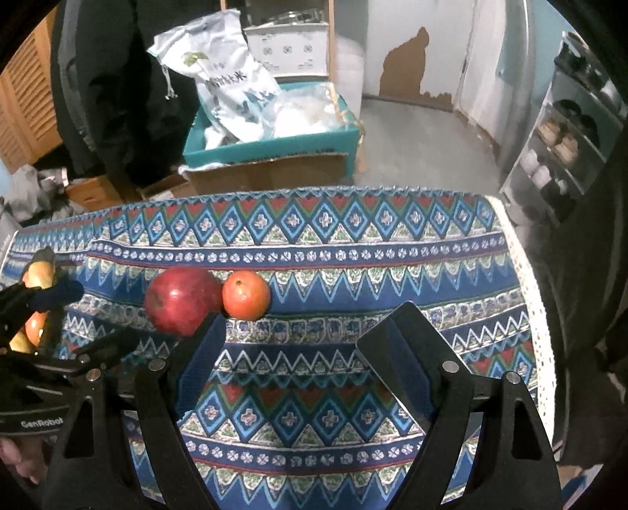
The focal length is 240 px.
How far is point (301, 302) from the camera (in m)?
0.238
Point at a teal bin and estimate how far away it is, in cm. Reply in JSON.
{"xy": [343, 140], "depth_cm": 42.5}
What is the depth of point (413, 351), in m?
0.079
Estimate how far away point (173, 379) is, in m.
0.065
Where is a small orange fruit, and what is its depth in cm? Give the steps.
Location: (245, 289)
Endpoints: (246, 270), (246, 320)
Size in pixels = 320 - 270 = 50 px
True size ≈ 4.4 cm
Distance = focal length × true size / size in pixels = 240 × 4.4 / 50 = 21.1 cm
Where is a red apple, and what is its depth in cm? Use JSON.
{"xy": [179, 298], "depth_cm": 17.6}
